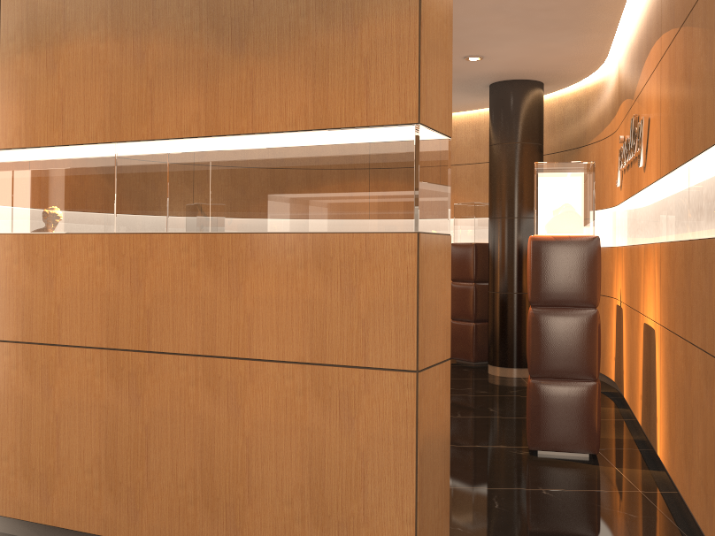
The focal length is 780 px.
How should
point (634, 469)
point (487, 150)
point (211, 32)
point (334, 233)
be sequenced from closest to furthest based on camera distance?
point (334, 233) < point (211, 32) < point (634, 469) < point (487, 150)

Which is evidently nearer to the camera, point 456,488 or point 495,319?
point 456,488

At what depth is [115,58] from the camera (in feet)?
11.4

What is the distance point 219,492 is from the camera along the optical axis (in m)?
3.27

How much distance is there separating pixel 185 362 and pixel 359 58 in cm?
145

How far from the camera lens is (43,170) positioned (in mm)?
3645

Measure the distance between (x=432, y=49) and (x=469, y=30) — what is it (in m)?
4.01

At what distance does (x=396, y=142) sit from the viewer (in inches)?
116

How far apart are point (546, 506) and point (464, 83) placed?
5711mm

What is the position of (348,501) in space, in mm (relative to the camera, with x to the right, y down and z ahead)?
(-36, 890, 3034)

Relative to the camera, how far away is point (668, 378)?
461 cm

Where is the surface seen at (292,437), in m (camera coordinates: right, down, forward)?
(-0.26, 0.67, 3.13)

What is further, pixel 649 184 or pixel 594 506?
pixel 649 184

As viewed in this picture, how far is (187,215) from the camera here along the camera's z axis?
3323 millimetres

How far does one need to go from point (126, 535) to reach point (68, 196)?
5.03ft

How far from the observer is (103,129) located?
3.49 m

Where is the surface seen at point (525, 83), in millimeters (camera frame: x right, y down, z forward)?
(1865, -2053, 8669)

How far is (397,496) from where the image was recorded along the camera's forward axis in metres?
2.95

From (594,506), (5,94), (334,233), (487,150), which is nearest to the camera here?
(334,233)

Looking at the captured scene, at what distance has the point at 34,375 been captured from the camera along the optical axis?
12.0ft

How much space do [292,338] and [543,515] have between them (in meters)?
1.91

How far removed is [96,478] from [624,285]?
5.04m

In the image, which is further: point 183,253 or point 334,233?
point 183,253
